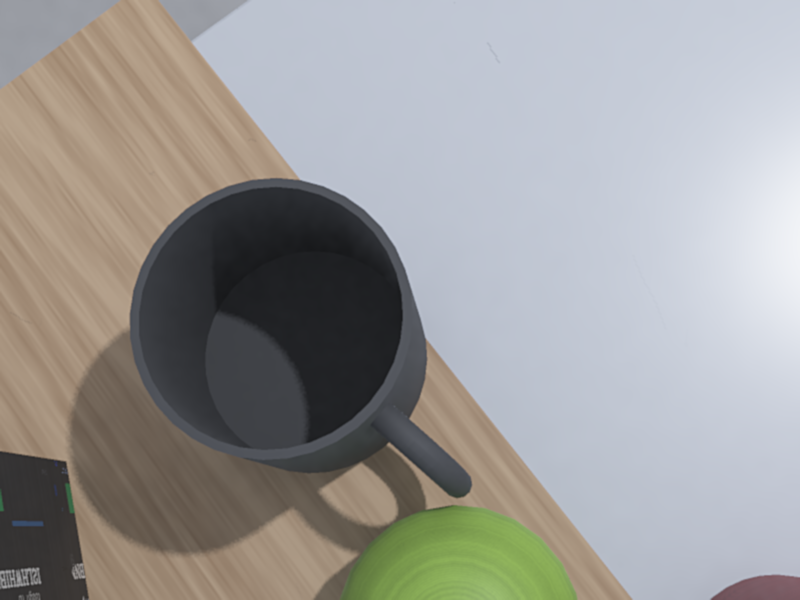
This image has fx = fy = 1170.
Q: Of point x=538, y=562 and the mug at pixel x=285, y=332, which is a longer way from the camera?
A: The mug at pixel x=285, y=332, by depth.
Q: What's the depth to point x=304, y=385?
A: Depth: 45.4 cm.
Q: quick check: point x=643, y=194 or point x=503, y=528 closer to cam?
A: Point x=503, y=528 is nearer.
